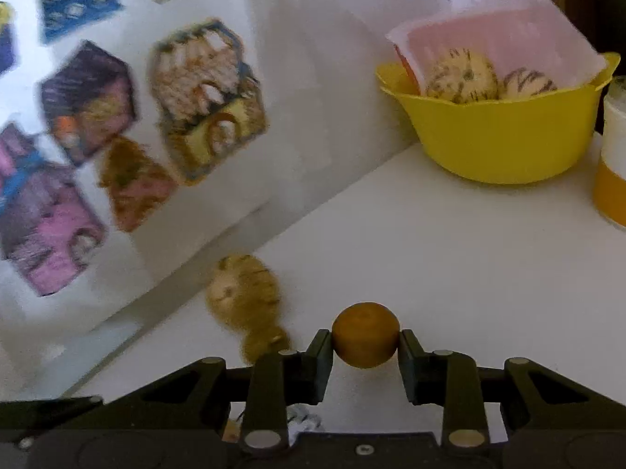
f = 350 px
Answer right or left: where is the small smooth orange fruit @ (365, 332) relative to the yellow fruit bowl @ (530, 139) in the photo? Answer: left
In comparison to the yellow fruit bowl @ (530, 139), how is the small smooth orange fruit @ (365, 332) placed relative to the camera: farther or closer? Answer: closer
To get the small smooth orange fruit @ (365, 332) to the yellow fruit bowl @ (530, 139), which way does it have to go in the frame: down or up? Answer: up
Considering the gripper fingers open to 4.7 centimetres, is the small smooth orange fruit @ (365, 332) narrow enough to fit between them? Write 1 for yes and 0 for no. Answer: 1
